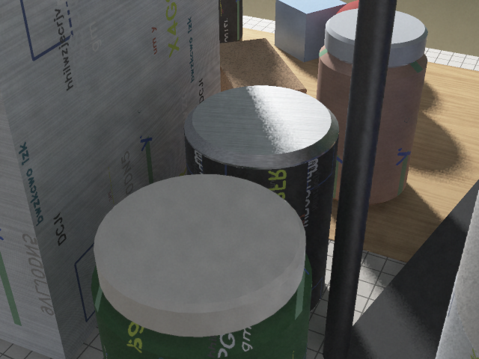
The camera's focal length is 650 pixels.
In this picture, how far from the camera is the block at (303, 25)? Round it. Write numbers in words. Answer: Twenty-three inches
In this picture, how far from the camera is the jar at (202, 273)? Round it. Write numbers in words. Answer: Eight inches
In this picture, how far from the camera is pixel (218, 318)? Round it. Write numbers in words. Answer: Eight inches
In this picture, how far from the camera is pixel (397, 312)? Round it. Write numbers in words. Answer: Thirteen inches
